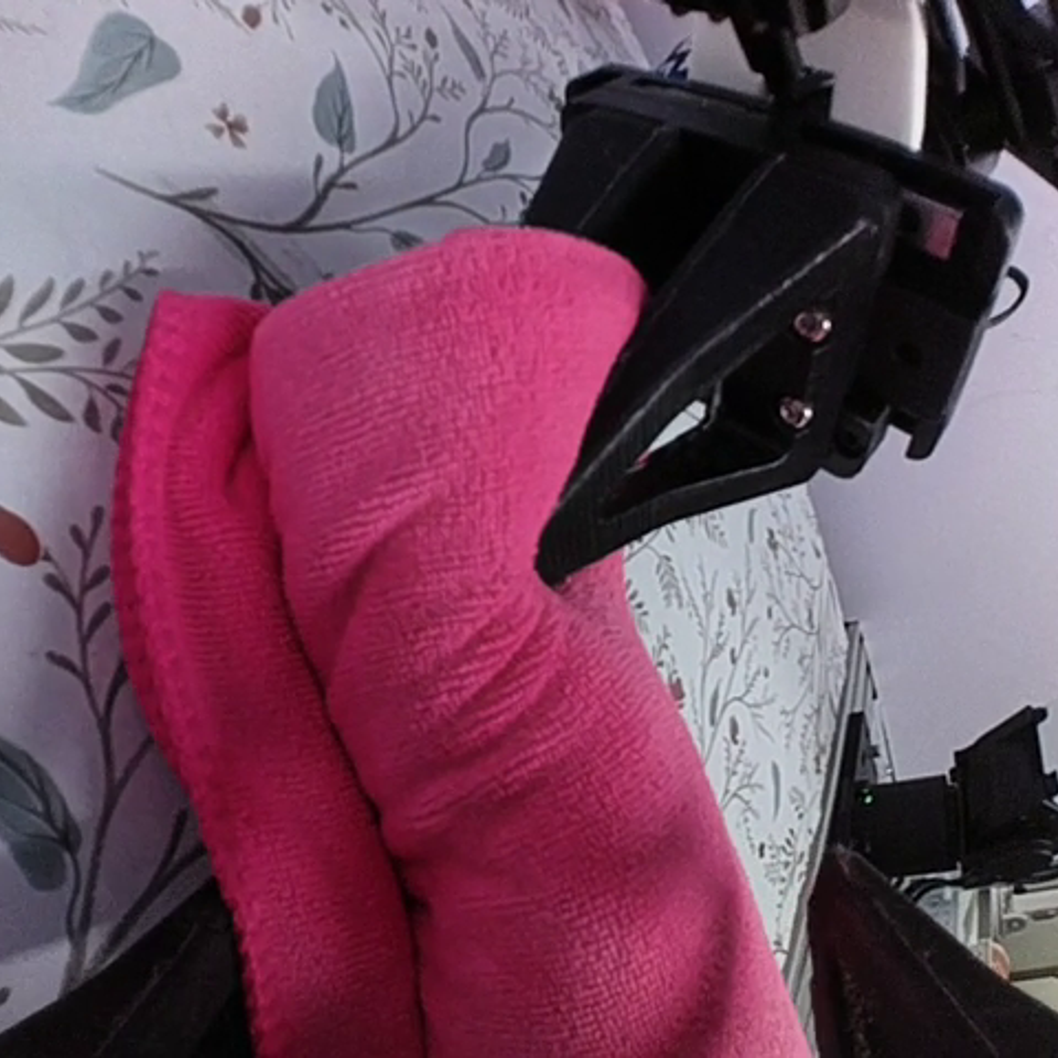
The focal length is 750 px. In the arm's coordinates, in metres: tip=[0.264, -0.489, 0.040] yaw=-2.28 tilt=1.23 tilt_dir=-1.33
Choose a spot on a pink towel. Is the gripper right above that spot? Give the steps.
Pink towel: at (430, 750)
Spot straight below the gripper: (547, 898)
Offset right in the image ≈ -0.023 m
Offset up in the image ≈ 0.019 m
Image right, in the arm's axes = (cos(yaw), sin(yaw)) = (cos(-2.28), sin(-2.28)) = (-0.651, -0.759)
Image up, in the arm's axes = (-sin(yaw), cos(yaw)) = (0.759, -0.651)
Move = offset right · image right + offset up · image up = -0.023 · (-0.651, -0.759) + 0.019 · (0.759, -0.651) = (0.029, 0.005) m
Target = tip + move = (0.264, -0.489) + (0.029, 0.005) = (0.293, -0.484) m
Length of the move = √(0.029² + 0.005²) = 0.029 m
Lined up (within 0.02 m)? 0.029 ≥ 0.02, so no
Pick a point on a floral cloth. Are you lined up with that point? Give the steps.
Floral cloth: at (58, 159)
Spot straight below the gripper: (547, 898)
Offset right in the image ≈ -0.080 m
Offset up in the image ≈ 0.098 m
Image right, in the arm's axes = (cos(yaw), sin(yaw)) = (cos(-2.28), sin(-2.28)) = (-0.651, -0.759)
Image up, in the arm's axes = (-sin(yaw), cos(yaw)) = (0.759, -0.651)
Move = offset right · image right + offset up · image up = -0.080 · (-0.651, -0.759) + 0.098 · (0.759, -0.651) = (0.126, -0.003) m
Target = tip + move = (0.264, -0.489) + (0.126, -0.003) = (0.390, -0.492) m
Length of the move = √(0.126² + (-0.003)²) = 0.126 m
Lined up (within 0.02 m)? 0.126 ≥ 0.02, so no
